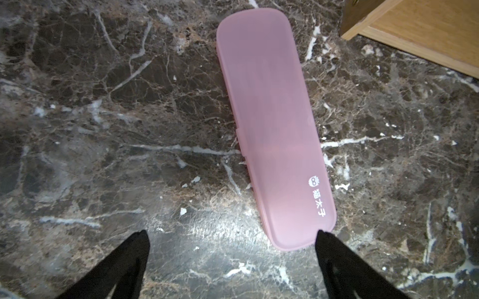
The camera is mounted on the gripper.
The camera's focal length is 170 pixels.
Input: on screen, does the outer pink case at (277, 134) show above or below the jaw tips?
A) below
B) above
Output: B
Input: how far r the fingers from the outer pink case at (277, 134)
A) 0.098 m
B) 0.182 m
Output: A
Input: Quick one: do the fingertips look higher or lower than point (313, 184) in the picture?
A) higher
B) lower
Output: B
